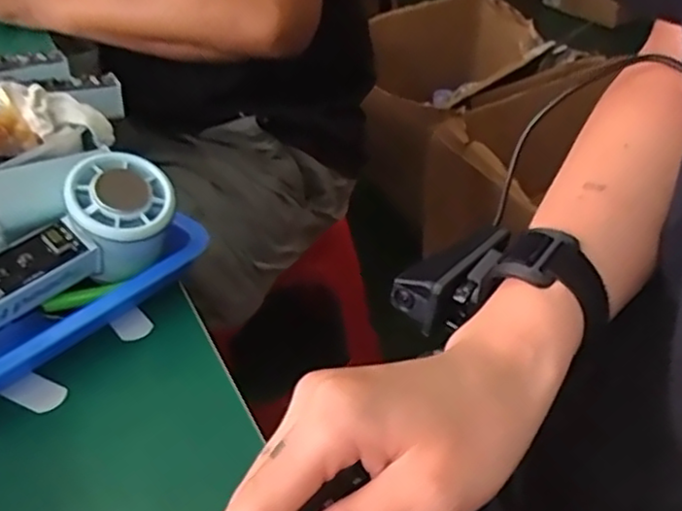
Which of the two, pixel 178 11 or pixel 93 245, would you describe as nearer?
pixel 93 245

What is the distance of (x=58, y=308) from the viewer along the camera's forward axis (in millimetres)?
387

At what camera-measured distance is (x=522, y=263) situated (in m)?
0.30

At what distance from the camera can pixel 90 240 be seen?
1.218 ft

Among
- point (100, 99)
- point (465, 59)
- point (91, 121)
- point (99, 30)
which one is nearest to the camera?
point (91, 121)

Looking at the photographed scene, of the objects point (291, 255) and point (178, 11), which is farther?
point (291, 255)

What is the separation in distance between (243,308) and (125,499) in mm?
522

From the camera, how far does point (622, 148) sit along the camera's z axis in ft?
1.12

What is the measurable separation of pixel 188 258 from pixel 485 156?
839 mm

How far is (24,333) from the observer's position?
379mm

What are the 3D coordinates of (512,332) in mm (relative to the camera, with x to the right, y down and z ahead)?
(70, 32, 272)

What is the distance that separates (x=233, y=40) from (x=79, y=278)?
0.31 meters

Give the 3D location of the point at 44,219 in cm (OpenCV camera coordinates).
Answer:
(-16.9, -1.9, 39.2)

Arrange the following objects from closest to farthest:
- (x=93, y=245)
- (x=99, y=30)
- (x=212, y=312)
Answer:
(x=93, y=245)
(x=99, y=30)
(x=212, y=312)

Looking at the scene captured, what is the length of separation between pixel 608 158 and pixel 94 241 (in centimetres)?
27.2

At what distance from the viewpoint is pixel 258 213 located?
2.639ft

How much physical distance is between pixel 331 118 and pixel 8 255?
552 mm

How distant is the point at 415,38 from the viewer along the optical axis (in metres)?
1.86

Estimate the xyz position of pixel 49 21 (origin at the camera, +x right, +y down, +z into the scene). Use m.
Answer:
(-0.311, -0.244, 0.763)

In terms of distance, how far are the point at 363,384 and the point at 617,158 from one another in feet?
0.64

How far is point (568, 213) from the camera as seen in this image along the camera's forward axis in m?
0.33

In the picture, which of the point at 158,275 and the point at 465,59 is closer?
the point at 158,275

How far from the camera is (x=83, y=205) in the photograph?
37.4 cm
